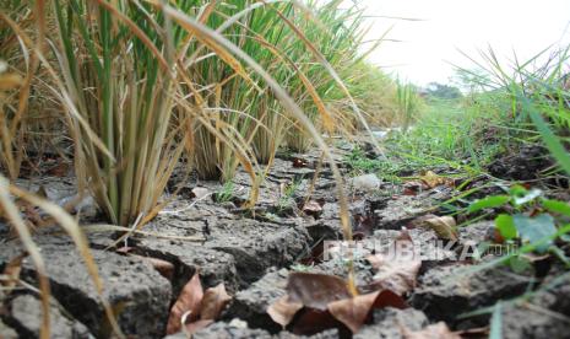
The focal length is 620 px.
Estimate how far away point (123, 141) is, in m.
0.76
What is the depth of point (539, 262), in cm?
58.6
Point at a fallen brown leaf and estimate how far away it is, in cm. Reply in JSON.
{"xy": [362, 307], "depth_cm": 59.1}
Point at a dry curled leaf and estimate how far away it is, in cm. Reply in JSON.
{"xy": [326, 305], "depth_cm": 61.5}
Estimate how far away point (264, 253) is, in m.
0.79
